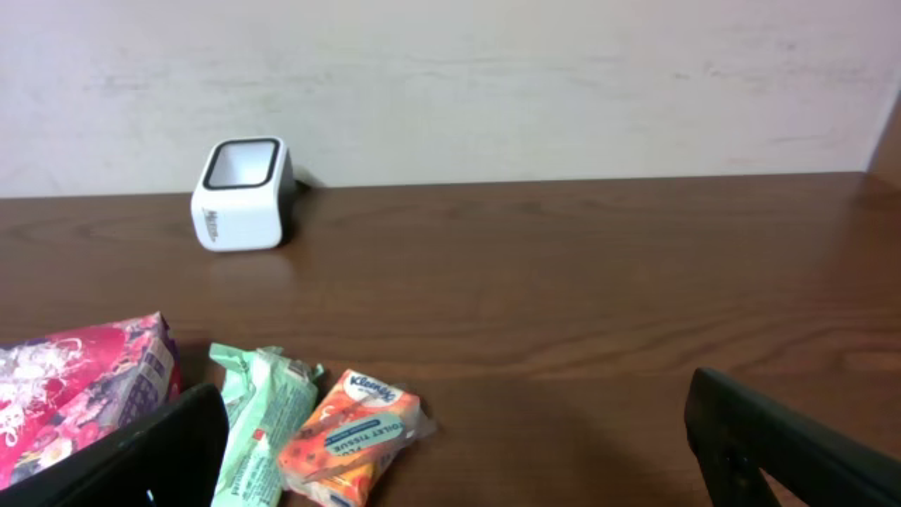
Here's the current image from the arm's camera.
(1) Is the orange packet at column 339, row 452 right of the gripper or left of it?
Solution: left
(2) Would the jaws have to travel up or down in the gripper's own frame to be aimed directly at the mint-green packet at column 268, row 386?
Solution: down
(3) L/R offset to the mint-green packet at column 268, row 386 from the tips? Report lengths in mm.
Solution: left 106 millimeters
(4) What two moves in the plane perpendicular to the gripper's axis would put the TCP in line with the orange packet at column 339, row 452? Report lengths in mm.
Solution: left 55 millimeters and down 119 millimeters
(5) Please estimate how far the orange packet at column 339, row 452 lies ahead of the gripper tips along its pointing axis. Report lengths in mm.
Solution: approx. 97 millimeters
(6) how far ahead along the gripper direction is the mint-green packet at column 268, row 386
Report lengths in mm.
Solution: approx. 138 millimeters
